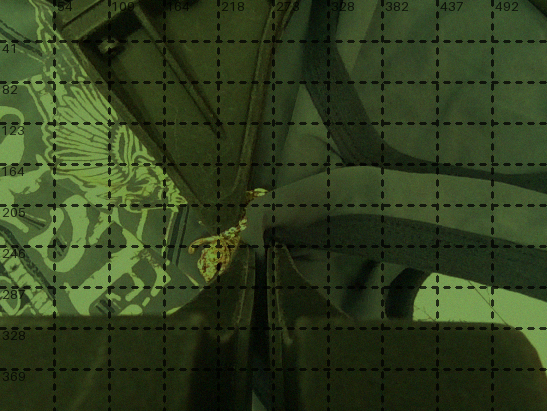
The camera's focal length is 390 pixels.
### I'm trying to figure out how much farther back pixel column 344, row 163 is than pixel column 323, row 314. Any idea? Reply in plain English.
7.6 cm farther.

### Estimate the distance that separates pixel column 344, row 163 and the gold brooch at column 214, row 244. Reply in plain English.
The distance is about 6.1 cm.

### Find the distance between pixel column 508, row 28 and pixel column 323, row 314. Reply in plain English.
Roughly 15.2 cm.

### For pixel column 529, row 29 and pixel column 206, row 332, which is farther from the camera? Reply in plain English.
I think pixel column 529, row 29.

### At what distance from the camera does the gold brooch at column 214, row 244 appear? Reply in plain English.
Roughly 15.8 cm from the viewpoint.

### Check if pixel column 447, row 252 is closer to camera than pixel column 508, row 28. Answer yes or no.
yes

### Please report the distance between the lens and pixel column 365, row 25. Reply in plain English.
Roughly 15.1 cm.

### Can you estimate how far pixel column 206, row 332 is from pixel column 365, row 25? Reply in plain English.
Roughly 14.6 cm in a straight line.

